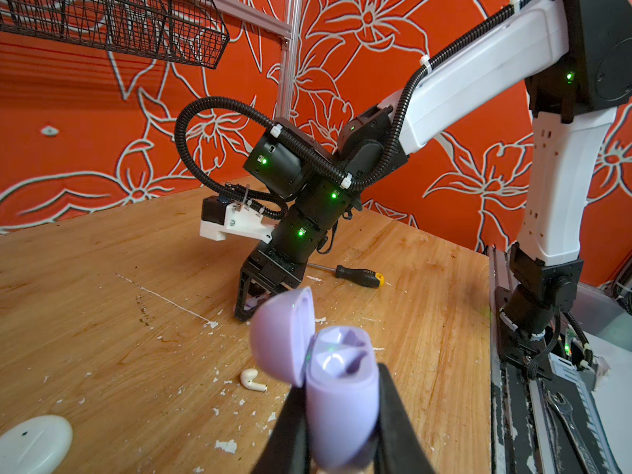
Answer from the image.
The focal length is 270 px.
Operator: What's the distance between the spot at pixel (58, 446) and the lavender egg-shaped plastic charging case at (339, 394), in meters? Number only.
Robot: 0.291
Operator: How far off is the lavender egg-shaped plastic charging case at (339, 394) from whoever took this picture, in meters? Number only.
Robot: 0.066
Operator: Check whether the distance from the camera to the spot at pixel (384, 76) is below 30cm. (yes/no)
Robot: No
